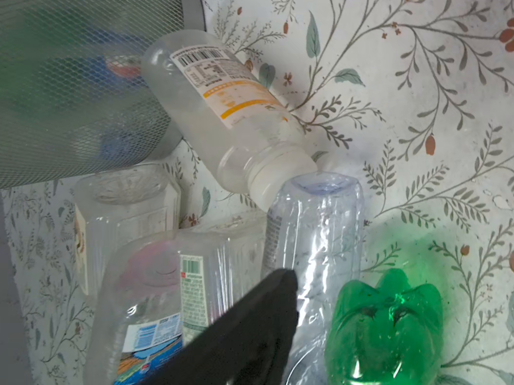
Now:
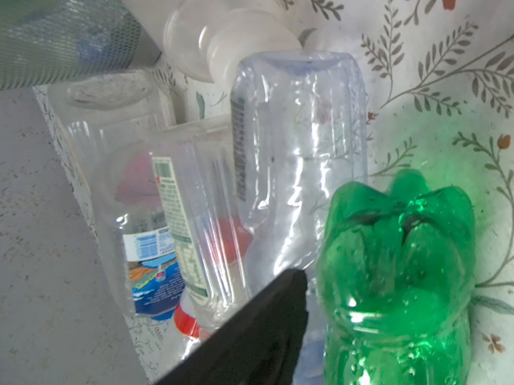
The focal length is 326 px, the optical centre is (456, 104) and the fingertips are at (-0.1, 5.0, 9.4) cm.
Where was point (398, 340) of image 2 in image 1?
out of view
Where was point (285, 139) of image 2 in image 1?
[309, 248]
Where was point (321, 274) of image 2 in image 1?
[330, 352]
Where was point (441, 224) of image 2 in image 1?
[419, 314]
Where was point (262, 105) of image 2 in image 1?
[294, 222]
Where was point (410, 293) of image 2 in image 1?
[397, 366]
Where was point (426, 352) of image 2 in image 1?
out of view
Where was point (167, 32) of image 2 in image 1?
[223, 160]
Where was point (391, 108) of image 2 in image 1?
[382, 218]
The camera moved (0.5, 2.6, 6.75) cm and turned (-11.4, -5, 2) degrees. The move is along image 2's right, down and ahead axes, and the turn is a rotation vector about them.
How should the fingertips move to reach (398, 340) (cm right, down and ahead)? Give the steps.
Same point in image 1: out of view, so can't triangulate
Depth ≈ 10.6 cm
Right of the camera ≈ -1.9 cm
Down from the camera ≈ 7.2 cm
From the fingertips = (right, down, depth) - fingertips = (-1.9, 7.2, 10.6) - (-0.1, 5.0, 9.4) = (-1.8, 2.2, 1.2) cm
Would the fingertips close on that exact spot? no
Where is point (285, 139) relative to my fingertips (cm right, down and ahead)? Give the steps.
Same point in image 1: (309, 248)
Lens distortion: small
With the camera's turn undone = (309, 248) rotated by (11.4, 5, -2) degrees = (354, 177)
Parallax in x = 354 - 285 = 69 px
Pixels from centre = 354 - 456 = -102 px
Depth = (focal length × move right - pixels from centre × move ahead) / parallax = (326 × 0.5 - (-102) × 6.75) / 69 = (163 - (-688.5)) / 69 = 851.5 / 69 = 12.3 cm
Right of the camera = (x - centre x) × depth / focal length = (285 - 456) × 12.3 / 326 = -6.5 cm
Down from the camera = (y - centre y) × depth / focal length = (139 - 104) × 12.3 / 326 = 1.3 cm
From the fingertips = (right, down, depth) - fingertips = (-6.5, 1.3, 12.3) - (-0.1, 5.0, 9.4) = (-6.4, -3.7, 2.9) cm
Would the fingertips close on that exact spot? no
